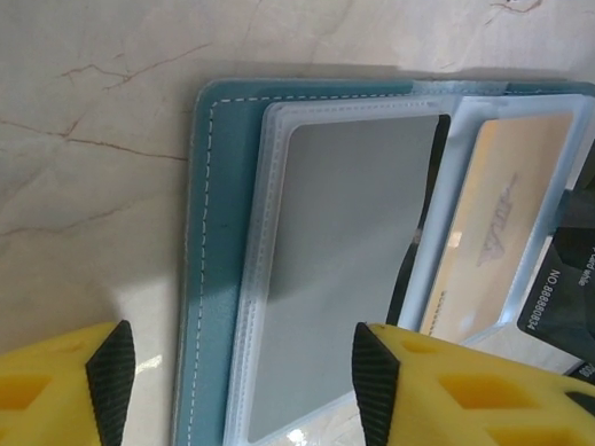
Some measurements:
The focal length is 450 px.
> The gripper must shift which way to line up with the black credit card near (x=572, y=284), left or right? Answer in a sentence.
Compared with the jaws, the black credit card near (x=572, y=284) is off to the right.
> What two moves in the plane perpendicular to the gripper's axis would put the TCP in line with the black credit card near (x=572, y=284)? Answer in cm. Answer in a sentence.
The gripper should go 12.4 cm to the right and 3.7 cm down.
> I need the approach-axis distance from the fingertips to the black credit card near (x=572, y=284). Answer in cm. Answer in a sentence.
For the fingertips to be even with the black credit card near (x=572, y=284), the arm must advance 6.4 cm.
